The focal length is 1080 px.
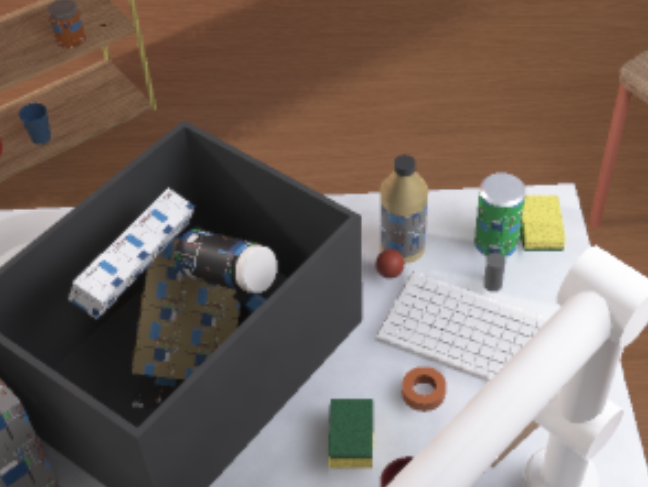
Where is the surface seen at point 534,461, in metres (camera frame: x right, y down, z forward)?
(0.263, 0.273, 1.325)

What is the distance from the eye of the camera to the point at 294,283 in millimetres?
1294

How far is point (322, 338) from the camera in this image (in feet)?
4.72

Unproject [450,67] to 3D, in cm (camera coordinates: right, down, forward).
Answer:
(34.4, -47.8, 290.9)

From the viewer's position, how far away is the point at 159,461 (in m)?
1.22

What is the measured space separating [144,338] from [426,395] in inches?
14.81

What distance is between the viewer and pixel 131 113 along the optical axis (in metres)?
2.80

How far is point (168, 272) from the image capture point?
1.43m

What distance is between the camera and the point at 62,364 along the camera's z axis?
1.49 meters

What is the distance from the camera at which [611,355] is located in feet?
3.52

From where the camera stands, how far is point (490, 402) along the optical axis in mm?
954
